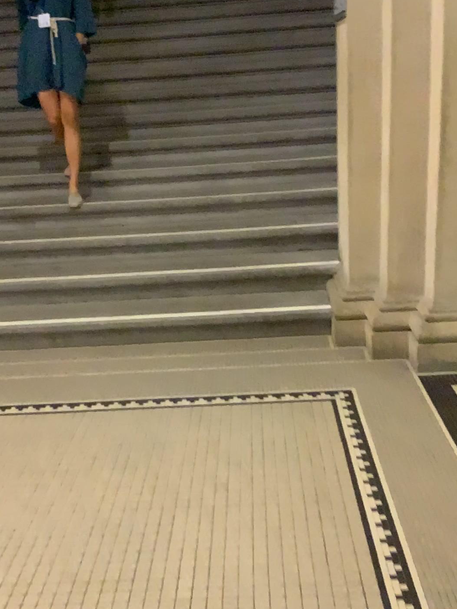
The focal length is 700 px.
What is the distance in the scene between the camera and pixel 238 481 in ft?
8.27

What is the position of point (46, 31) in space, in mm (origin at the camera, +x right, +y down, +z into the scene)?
(-1108, -1663, 4265)

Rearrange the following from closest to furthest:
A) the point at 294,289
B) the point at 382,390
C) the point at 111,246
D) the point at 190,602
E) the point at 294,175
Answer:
the point at 190,602, the point at 382,390, the point at 294,289, the point at 111,246, the point at 294,175

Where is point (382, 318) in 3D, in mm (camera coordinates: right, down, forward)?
(755, 69, 3424)

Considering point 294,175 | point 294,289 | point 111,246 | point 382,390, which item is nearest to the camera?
point 382,390

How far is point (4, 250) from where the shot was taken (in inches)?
171

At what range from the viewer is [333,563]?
2.07 meters

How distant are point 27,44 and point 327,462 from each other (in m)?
3.20

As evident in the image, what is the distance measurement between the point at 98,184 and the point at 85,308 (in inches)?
46.4

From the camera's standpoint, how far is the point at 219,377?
337 cm

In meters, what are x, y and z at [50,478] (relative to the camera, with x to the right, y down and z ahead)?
(-0.67, 0.65, 2.61)

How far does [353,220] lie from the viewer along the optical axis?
3.61 m

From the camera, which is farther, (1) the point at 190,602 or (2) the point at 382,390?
(2) the point at 382,390

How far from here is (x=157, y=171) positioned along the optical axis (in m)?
4.93

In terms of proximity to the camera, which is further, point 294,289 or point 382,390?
point 294,289

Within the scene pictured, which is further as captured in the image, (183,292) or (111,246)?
(111,246)

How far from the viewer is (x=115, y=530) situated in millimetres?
2291

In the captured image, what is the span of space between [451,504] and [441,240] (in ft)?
4.29

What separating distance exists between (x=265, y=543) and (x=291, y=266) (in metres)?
2.16

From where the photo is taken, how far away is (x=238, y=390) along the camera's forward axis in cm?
322

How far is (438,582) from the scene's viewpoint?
1967 mm

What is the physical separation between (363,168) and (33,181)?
2.47 m

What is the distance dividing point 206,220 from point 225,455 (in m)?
2.15
